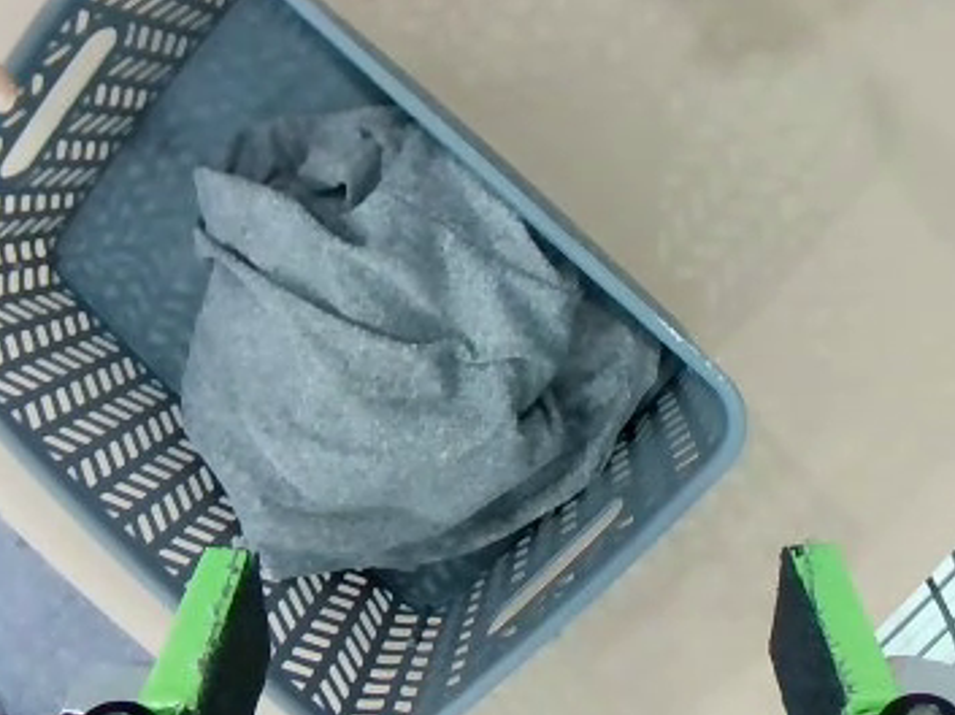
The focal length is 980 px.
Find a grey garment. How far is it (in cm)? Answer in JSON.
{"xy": [409, 383], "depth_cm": 39.0}
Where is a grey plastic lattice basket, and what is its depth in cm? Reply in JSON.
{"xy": [41, 285], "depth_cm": 47.2}
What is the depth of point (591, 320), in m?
0.428
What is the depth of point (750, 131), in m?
0.438
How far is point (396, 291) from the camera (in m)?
0.387
